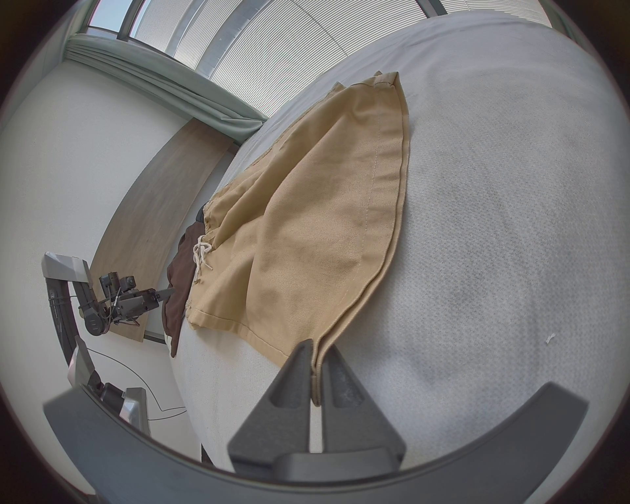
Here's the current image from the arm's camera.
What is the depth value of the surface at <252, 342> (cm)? The surface at <252, 342> sits about 13.0 centimeters away.
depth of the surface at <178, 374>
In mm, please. Approximately 285 millimeters.
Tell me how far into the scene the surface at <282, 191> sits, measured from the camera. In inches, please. Somewhere near 4.9 inches.
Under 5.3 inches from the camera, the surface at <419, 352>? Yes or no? yes
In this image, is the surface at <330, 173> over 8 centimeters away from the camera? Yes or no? yes
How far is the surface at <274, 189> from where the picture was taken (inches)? I'd estimate 6.9 inches.
